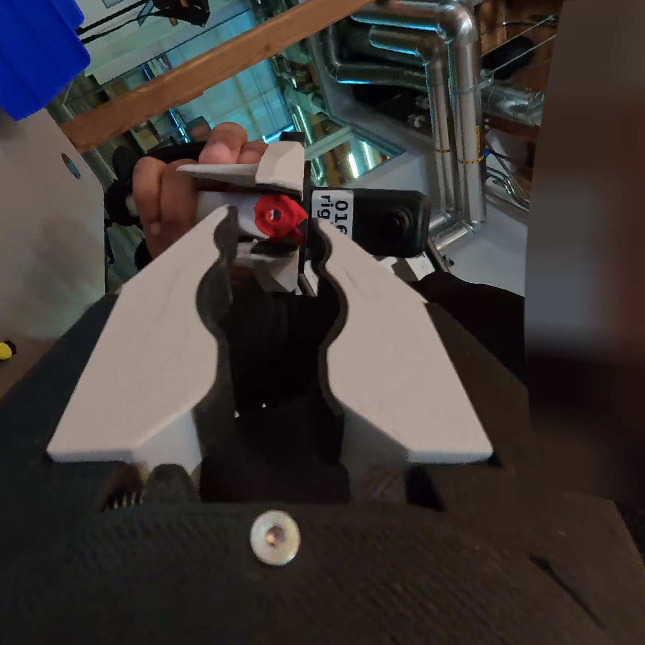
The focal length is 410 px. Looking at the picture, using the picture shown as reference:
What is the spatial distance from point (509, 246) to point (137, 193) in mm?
3416

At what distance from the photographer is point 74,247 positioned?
344mm

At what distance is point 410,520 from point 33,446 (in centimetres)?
5.6

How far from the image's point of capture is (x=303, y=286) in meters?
0.853

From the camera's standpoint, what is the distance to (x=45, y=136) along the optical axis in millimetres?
400

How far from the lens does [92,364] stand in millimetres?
76

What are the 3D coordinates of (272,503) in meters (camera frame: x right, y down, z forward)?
(-0.033, 0.108, 0.276)

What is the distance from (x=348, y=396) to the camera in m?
0.076

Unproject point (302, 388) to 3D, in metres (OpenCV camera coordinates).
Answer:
(-0.022, 0.057, 0.406)

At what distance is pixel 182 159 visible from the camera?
23.5 cm

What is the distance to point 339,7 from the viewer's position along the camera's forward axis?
244.2cm

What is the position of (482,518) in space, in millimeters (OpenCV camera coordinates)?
(21, 25, 63)

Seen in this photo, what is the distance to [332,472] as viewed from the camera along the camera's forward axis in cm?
29.1

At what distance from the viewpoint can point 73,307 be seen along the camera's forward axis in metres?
0.293

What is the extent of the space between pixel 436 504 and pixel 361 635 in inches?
0.87
